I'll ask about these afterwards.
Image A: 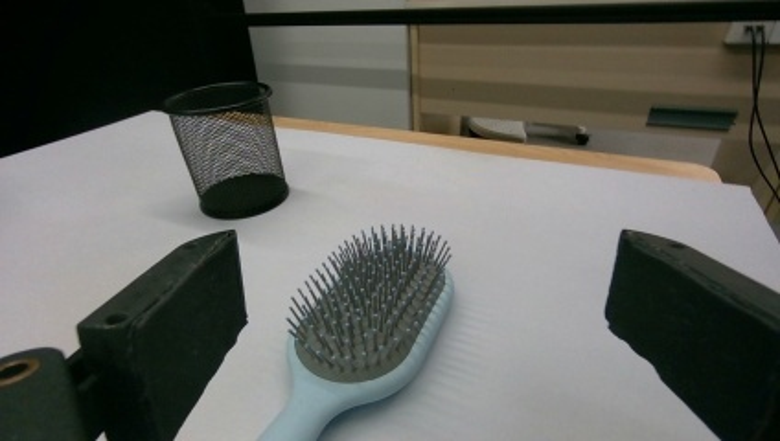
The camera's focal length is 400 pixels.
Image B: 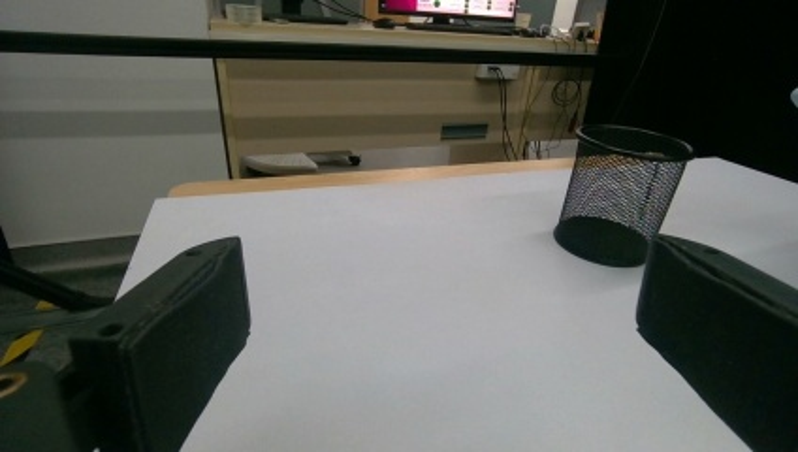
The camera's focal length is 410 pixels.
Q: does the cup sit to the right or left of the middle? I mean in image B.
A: right
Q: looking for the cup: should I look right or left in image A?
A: left
